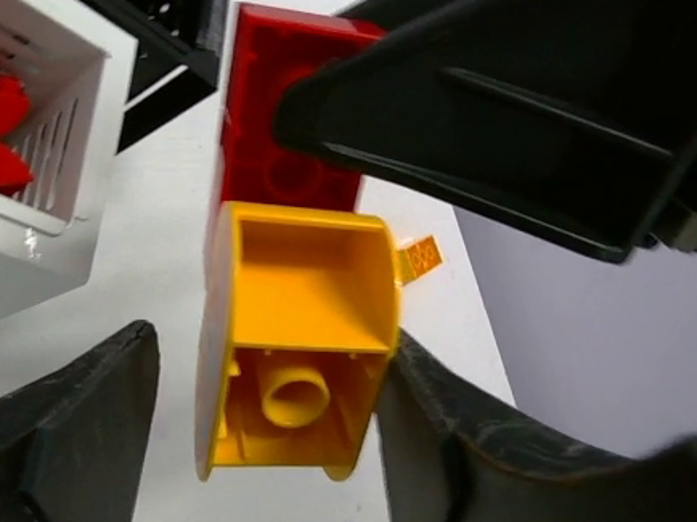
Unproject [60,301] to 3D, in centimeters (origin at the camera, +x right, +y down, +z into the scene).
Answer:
(-15.8, 2.2, 33.1)

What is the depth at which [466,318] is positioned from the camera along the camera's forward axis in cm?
70.9

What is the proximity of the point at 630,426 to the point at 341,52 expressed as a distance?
2.402ft

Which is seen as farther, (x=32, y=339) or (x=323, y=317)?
(x=32, y=339)

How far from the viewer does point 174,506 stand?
1.164ft

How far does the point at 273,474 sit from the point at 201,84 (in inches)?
10.54

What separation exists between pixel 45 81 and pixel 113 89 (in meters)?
0.037

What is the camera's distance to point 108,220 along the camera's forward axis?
369 millimetres

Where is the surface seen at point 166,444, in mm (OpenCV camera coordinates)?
(-107, 108, 362)

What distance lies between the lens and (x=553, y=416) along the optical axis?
0.790m

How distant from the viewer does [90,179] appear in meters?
0.214

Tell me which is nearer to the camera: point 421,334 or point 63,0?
point 63,0

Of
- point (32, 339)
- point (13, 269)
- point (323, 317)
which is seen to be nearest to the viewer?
point (323, 317)

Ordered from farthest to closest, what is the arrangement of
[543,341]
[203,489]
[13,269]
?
[543,341], [203,489], [13,269]

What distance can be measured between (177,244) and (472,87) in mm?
313

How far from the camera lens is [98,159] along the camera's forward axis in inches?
8.62

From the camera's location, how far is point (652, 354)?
72.6 centimetres

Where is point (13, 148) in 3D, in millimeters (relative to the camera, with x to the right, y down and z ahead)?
(-147, -49, 262)

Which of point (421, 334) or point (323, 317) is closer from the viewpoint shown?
point (323, 317)

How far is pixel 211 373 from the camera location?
0.123 metres

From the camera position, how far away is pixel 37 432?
7.7 centimetres

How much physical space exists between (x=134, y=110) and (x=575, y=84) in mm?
230

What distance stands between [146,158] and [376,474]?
306 mm
